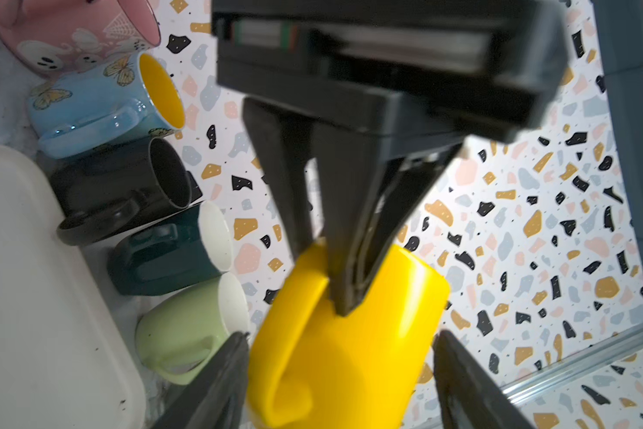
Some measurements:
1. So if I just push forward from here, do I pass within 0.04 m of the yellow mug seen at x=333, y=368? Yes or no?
Yes.
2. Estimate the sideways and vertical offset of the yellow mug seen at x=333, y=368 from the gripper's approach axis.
Left 0.1 in, then down 1.1 in.
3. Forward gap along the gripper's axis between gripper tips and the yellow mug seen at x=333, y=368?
0.4 in.
